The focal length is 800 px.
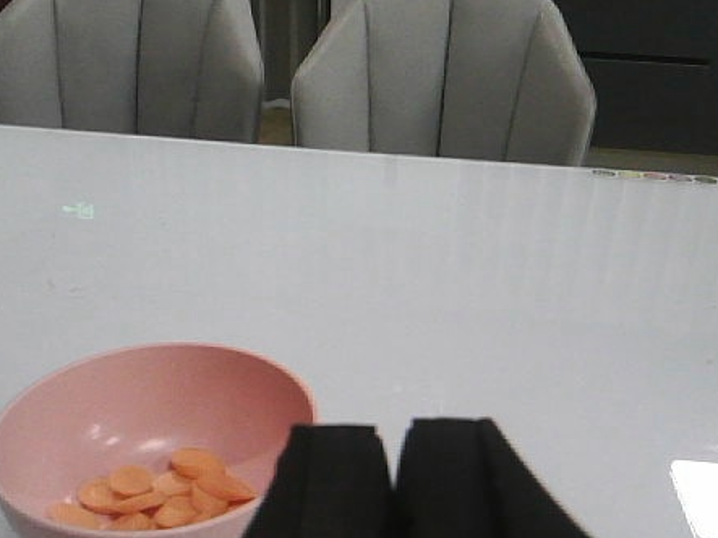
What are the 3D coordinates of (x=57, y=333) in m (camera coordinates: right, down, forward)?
(-0.194, 0.041, 0.522)

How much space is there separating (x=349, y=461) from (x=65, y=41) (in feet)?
4.610

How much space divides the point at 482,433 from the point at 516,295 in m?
0.498

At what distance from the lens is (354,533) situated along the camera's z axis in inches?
3.54

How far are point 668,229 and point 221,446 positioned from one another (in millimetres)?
508

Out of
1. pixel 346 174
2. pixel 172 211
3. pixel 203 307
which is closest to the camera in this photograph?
pixel 203 307

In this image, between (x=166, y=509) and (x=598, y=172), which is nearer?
(x=166, y=509)

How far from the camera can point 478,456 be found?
107 millimetres

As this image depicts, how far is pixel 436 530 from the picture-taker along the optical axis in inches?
3.67

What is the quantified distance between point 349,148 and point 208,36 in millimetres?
299

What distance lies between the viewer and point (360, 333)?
538mm

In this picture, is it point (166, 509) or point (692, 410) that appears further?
point (692, 410)

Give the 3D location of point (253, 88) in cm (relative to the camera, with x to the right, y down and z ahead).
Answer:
(-16.8, -28.9, 127.9)

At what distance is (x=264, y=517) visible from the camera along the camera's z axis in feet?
0.306

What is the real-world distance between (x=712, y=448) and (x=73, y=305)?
416mm

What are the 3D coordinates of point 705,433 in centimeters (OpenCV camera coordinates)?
(19.9, 9.4, 45.6)

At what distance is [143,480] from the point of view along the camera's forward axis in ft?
1.223

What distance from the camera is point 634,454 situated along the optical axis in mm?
434

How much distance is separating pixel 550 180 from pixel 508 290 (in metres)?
0.285

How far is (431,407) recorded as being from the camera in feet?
1.524

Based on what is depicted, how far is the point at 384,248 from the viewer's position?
670mm

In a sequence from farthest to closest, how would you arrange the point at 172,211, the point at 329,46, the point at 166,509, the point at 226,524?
1. the point at 329,46
2. the point at 172,211
3. the point at 166,509
4. the point at 226,524

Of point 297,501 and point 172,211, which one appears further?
point 172,211
